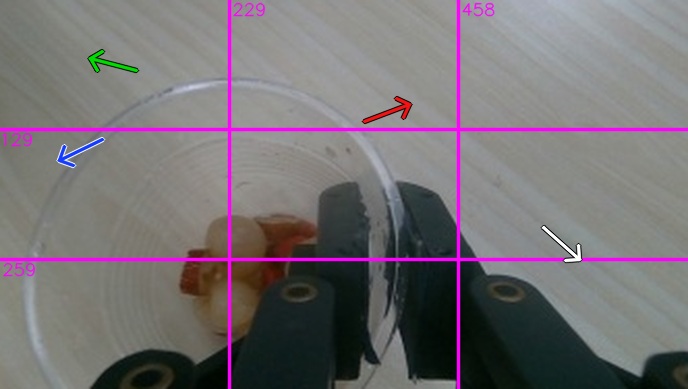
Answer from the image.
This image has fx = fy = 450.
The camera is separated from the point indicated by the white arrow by 7.3 inches.
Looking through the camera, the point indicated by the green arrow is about 7.9 inches away.
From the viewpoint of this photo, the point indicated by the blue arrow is 7.4 inches away.
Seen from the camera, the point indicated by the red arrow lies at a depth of 7.9 inches.
